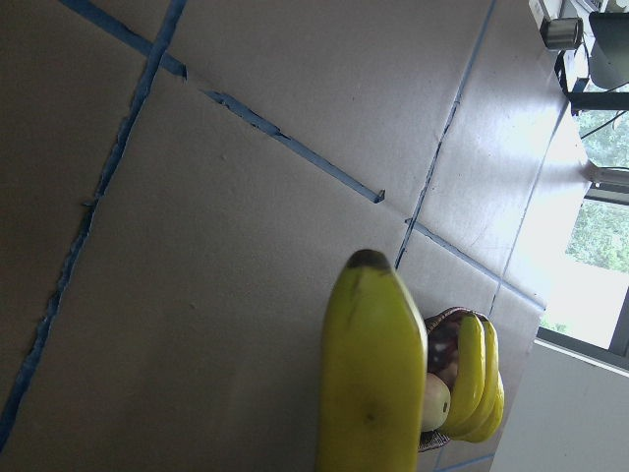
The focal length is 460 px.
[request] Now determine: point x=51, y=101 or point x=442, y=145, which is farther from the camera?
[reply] Point x=442, y=145
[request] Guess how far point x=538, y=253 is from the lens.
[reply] 1039 mm
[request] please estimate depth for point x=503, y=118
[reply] 737 mm
